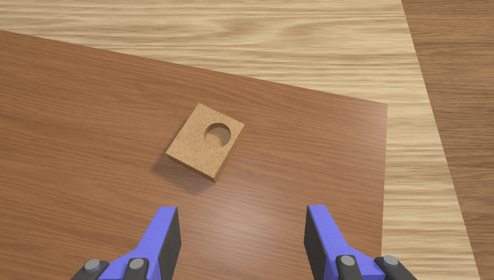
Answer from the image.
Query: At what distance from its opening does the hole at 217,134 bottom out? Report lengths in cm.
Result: ~1.2 centimetres
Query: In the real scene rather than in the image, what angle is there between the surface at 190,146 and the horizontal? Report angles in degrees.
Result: ~0 degrees
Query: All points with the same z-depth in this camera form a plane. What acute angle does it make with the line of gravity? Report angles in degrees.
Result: ~67 degrees
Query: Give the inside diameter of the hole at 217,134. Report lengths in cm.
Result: ~2.8 centimetres
